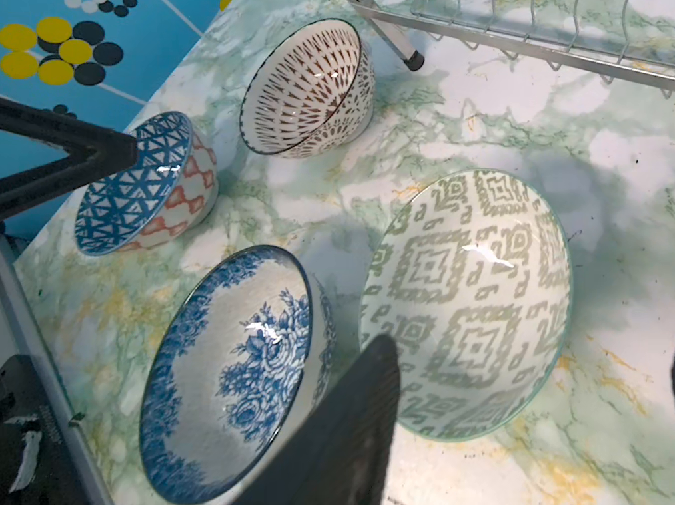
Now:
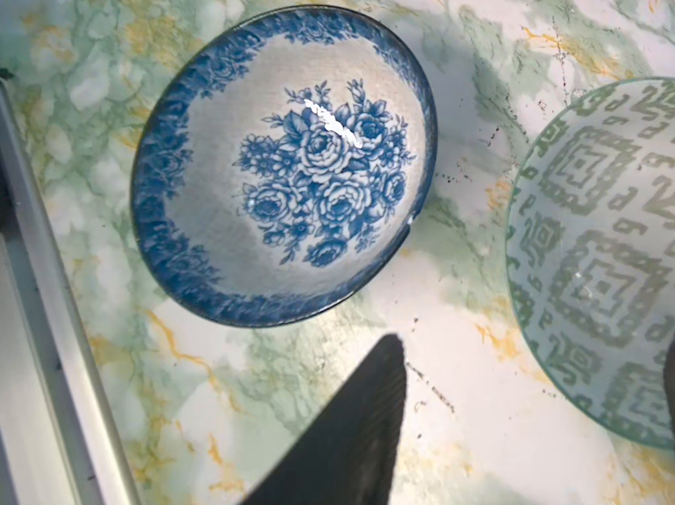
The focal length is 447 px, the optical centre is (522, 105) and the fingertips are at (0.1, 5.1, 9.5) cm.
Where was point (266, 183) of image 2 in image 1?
[243, 398]
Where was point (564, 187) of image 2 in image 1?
[425, 288]
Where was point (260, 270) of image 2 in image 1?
[239, 461]
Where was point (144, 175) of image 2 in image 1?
[148, 427]
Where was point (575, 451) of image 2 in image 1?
[502, 494]
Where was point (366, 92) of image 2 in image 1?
[292, 295]
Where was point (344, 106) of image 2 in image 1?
[283, 313]
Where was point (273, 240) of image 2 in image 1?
[251, 437]
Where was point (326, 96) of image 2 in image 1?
[270, 313]
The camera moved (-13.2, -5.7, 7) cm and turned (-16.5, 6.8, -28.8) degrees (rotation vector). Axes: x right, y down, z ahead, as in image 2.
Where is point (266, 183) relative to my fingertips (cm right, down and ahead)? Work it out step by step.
In image 1: (243, 398)
Lens distortion: small
With the camera's turn undone = (243, 398) rotated by (16.5, -6.8, 28.8) degrees = (116, 88)
Shift in x = 116 - 266 = -150 px
Pixels from centre = 116 - 522 = -406 px
Depth = (focal length * move right - pixels from centre * move ahead) / shift = (447 * (-13.2) - (-406) * 7) / (-150) = (-5900.4 - (-2842)) / (-150) = -3058.4 / (-150) = 20.4 cm
Right of the camera ~ -11.8 cm
Down from the camera ~ 3.4 cm
From the fingertips = (right, down, depth) - fingertips = (-11.8, 3.4, 20.4) - (0.1, 5.1, 9.5) = (-11.9, -1.7, 10.9) cm
Between the fingers? no
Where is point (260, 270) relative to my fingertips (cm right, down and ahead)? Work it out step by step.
In image 1: (239, 461)
Lens distortion: small
With the camera's turn undone = (239, 461) rotated by (16.5, -6.8, 28.8) degrees = (96, 138)
Shift in x = 96 - 260 = -164 px
Pixels from centre = 96 - 522 = -426 px
Depth = (focal length * move right - pixels from centre * move ahead) / shift = (447 * (-13.2) - (-426) * 7) / (-164) = (-5900.4 - (-2982)) / (-164) = -2918.4 / (-164) = 17.8 cm
Right of the camera ~ -10.5 cm
Down from the camera ~ 6.2 cm
From the fingertips = (right, down, depth) - fingertips = (-10.5, 6.2, 17.8) - (0.1, 5.1, 9.5) = (-10.6, 1.1, 8.3) cm
Between the fingers? no
